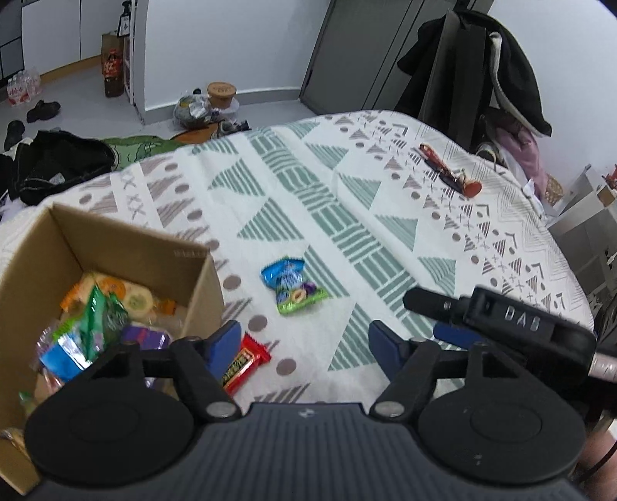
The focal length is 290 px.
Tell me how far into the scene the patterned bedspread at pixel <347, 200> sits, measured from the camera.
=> Around 0.379 metres.
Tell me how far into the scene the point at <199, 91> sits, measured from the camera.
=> Around 1.108 metres.
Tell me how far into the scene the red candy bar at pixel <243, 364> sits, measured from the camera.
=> Around 0.213 metres.
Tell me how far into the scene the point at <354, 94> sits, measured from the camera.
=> Around 1.256 metres.
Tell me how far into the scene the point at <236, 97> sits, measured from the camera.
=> Around 1.264 metres.
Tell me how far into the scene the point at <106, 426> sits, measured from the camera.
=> Around 0.044 metres.
